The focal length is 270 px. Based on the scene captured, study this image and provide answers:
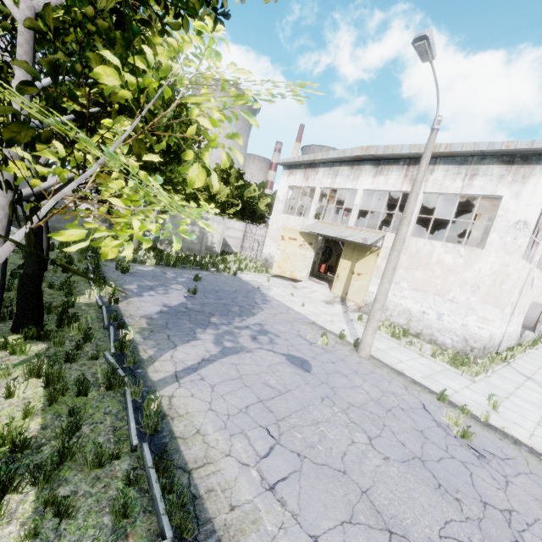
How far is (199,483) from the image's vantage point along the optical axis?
409 centimetres

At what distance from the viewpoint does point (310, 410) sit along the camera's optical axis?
646cm

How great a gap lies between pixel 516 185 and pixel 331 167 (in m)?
11.6

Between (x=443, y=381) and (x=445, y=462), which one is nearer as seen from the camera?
(x=445, y=462)

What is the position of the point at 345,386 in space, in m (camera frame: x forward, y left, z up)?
(7.97, -2.20, -3.40)

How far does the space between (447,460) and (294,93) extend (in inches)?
303

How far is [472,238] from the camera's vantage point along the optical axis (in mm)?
17109

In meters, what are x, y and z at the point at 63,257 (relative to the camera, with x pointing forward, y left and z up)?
(13.41, 10.24, 0.69)

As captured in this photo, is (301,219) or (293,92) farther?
(301,219)

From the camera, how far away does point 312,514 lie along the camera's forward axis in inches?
159

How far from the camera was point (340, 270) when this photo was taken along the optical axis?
64.0 feet

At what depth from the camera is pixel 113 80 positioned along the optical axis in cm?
203

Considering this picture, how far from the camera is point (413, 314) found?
15336 mm

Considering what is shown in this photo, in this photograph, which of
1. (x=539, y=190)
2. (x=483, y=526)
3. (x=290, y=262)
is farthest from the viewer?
(x=290, y=262)

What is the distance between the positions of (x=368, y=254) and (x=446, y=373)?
342 inches

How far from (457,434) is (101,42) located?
10.7 m

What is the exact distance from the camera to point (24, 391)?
4.94 metres

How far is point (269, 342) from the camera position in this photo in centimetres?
969

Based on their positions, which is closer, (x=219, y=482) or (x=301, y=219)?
(x=219, y=482)

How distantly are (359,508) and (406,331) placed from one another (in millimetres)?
11797

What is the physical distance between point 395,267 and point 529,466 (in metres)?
6.16

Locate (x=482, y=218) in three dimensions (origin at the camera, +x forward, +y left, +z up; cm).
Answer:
(1683, -1312, 323)

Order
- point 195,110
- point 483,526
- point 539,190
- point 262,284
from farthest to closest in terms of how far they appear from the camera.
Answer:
point 262,284, point 539,190, point 483,526, point 195,110
